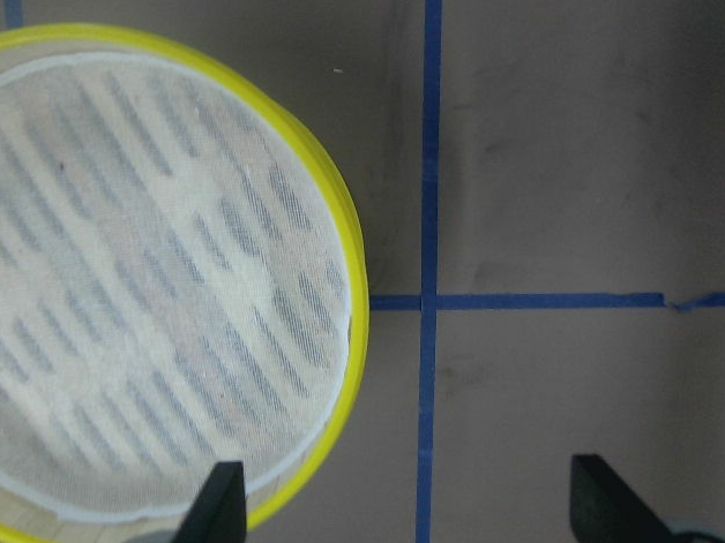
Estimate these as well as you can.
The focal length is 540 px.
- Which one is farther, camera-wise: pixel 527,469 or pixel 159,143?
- pixel 527,469
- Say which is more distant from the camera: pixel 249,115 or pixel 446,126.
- pixel 446,126
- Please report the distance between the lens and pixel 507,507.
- 37.1 cm
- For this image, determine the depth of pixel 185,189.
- 24.3 cm
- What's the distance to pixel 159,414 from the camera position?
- 26.2 cm
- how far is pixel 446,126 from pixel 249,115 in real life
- 13.8 cm
